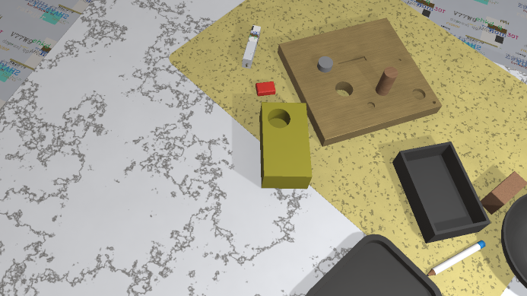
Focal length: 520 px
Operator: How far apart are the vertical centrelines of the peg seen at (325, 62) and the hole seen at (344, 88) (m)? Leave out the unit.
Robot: 0.05
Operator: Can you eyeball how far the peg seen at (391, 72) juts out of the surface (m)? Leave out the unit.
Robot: 0.05
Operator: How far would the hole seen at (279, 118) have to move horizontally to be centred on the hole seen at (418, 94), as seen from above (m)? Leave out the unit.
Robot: 0.25
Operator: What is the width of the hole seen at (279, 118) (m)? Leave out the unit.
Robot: 0.04
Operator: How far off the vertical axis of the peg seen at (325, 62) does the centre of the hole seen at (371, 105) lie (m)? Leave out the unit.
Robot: 0.10
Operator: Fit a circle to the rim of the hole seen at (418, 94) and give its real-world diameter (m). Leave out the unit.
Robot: 0.02
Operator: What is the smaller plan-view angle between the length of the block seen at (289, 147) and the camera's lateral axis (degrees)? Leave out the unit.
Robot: 88
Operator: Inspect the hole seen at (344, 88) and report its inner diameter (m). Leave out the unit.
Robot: 0.03
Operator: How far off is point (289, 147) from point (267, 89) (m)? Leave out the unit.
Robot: 0.13
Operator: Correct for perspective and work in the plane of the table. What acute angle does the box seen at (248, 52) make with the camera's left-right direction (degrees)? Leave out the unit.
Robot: 78
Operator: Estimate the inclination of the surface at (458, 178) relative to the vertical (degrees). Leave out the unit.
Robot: 0
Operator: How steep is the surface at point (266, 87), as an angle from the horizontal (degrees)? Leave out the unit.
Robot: 1
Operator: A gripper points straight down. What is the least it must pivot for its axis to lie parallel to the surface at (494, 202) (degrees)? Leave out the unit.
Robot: 0
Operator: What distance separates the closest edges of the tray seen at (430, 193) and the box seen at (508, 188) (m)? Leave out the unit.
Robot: 0.02
